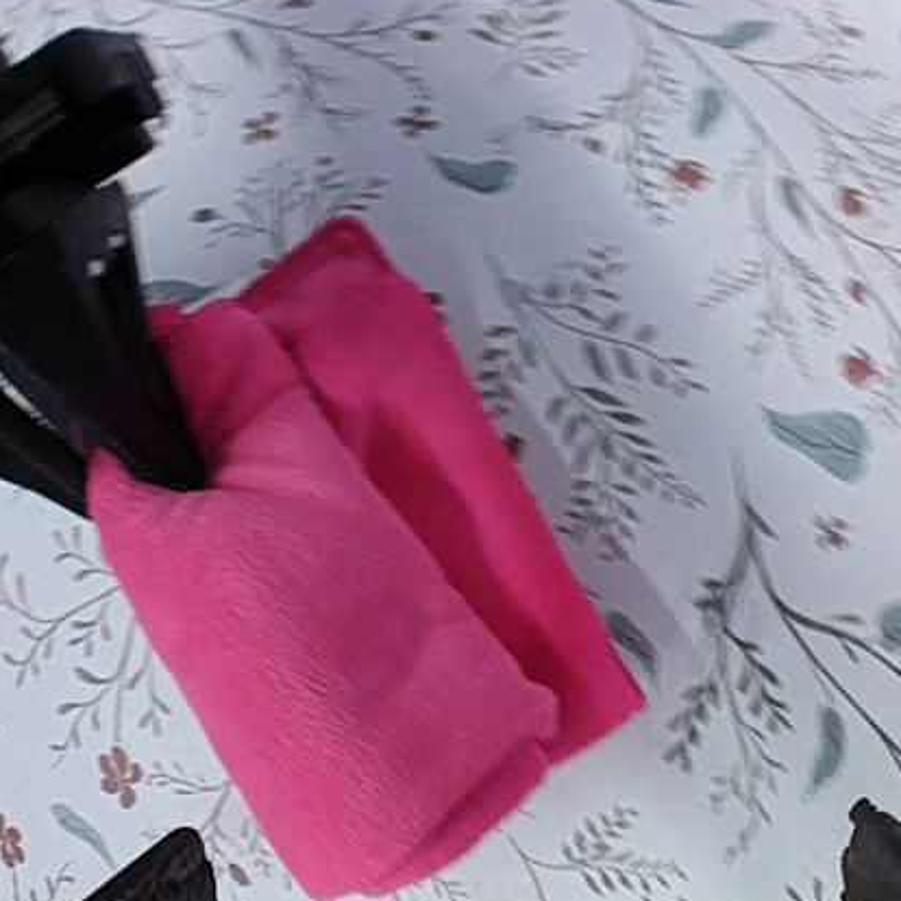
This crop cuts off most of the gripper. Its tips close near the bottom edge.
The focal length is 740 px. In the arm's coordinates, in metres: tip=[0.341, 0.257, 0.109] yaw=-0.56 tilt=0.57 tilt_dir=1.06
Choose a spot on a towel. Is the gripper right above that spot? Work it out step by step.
Towel: pixel (366, 336)
Where the gripper would land: (538, 774)
Error right in the picture ≈ -0.041 m
Error up in the picture ≈ 0.104 m
Picture right, in the arm's axes = (cos(yaw), sin(yaw)) = (cos(-0.56), sin(-0.56)) = (0.847, -0.531)
Picture up, in the arm's axes = (-sin(yaw), cos(yaw)) = (0.531, 0.847)
Move = error right × picture right + error up × picture up = -0.041 × (0.847, -0.531) + 0.104 × (0.531, 0.847) = (0.020, 0.110) m
Goal = tip + move = (0.341, 0.257) + (0.020, 0.110) = (0.361, 0.367) m
Distance to move = √(0.020² + 0.110²) = 0.112 m
Lined up (within 0.02 m)? 0.112 ≥ 0.02, so no
